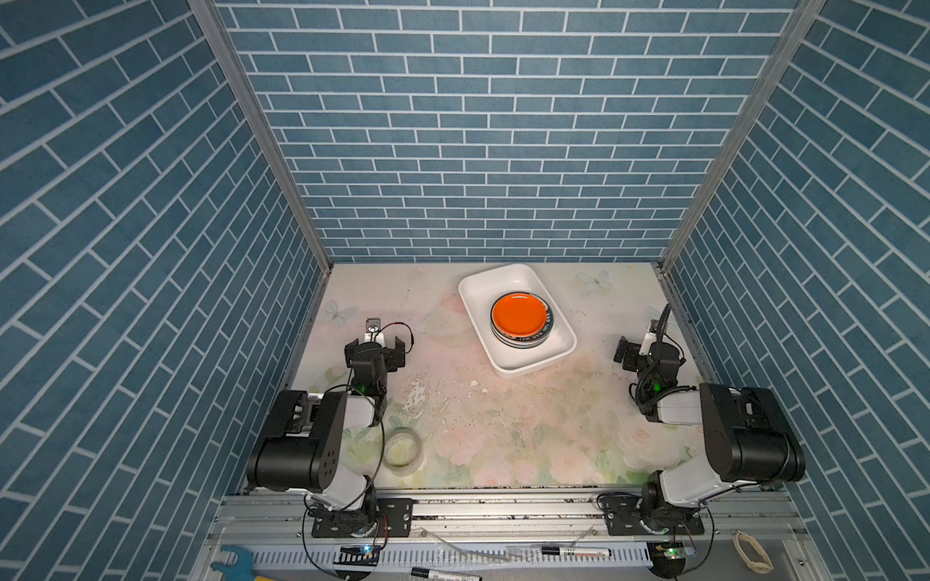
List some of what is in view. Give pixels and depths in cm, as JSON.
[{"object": "front aluminium base rail", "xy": [518, 535], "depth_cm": 74.1}]
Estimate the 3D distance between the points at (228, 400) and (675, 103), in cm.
126.2
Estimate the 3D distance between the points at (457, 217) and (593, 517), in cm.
87.4
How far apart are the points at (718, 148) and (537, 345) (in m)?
0.726
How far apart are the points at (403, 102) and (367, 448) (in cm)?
84.1
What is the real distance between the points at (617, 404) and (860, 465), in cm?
43.4
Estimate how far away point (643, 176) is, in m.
1.026
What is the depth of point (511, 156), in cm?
98.0
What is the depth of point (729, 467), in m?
0.457
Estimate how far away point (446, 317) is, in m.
1.110
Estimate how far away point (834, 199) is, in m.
0.673
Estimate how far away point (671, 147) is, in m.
0.962
